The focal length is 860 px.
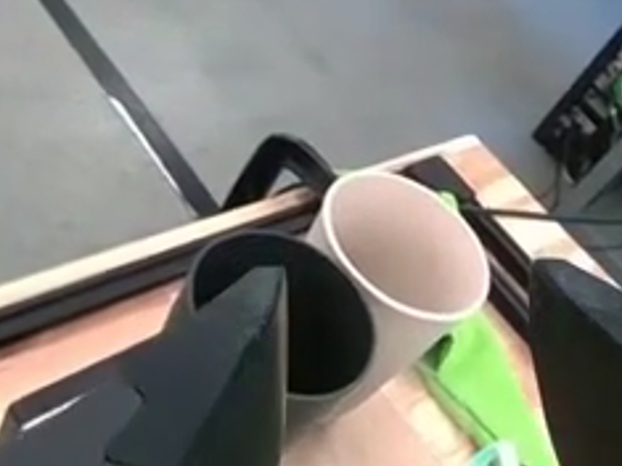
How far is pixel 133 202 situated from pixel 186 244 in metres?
1.205

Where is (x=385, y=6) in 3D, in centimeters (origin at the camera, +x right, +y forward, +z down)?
(26.7, 302.6, -81.6)

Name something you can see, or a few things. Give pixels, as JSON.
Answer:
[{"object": "black cup", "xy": [295, 311]}]

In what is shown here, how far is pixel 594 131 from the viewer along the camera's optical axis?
2.698m

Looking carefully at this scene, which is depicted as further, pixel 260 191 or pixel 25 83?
pixel 25 83

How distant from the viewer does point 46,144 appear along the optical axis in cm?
185.4

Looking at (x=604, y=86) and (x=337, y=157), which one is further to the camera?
(x=604, y=86)

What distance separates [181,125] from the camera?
2.101m

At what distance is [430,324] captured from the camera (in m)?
0.369

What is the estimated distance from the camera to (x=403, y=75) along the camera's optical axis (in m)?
2.767

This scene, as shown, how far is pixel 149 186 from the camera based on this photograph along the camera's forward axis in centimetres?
191.1

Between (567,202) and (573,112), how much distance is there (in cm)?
58.2

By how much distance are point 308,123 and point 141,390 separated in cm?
230.6

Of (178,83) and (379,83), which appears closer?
(178,83)

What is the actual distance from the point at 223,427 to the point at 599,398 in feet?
0.124

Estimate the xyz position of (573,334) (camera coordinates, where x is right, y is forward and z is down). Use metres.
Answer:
(0.028, 0.091, 0.011)

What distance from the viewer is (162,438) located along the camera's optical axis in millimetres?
64

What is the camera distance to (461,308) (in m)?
0.397
